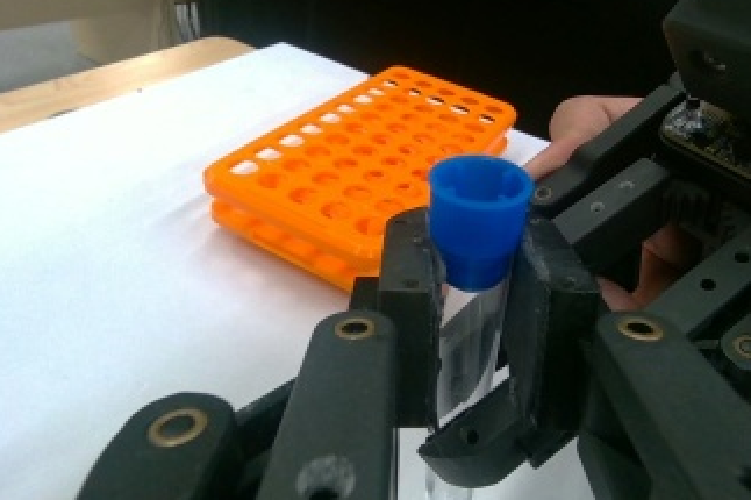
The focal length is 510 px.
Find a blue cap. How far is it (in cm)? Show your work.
Position in the image: (480, 184)
Edges: (480, 156), (480, 289)
Span in pixels = 289 - 156 = 133 px
Physical span: about 2.5 cm
Distance = focal length * physical span / span in pixels = 510 * 2.5 / 133 = 9.6 cm
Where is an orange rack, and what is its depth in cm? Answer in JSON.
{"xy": [310, 189], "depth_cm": 29.4}
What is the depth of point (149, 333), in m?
0.26
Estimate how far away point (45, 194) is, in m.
0.33
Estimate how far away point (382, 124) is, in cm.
36.9
